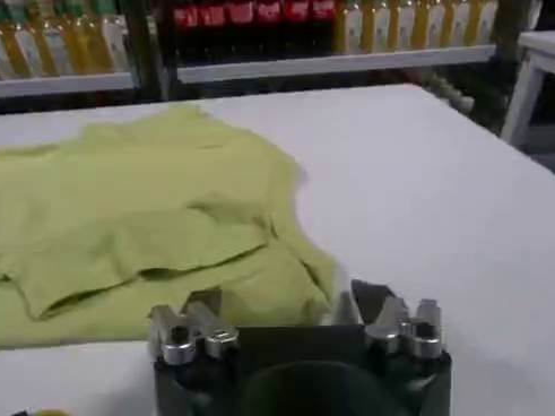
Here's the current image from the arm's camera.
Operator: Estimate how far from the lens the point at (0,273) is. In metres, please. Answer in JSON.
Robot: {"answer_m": 0.255}
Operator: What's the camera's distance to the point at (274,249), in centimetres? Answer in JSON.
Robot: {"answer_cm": 26.5}
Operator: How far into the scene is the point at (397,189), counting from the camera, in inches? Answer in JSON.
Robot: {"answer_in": 13.2}
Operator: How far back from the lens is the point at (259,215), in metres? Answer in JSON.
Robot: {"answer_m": 0.300}
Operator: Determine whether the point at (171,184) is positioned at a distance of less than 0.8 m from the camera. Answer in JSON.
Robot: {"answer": true}
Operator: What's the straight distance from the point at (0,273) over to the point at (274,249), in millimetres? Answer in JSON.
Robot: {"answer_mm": 188}
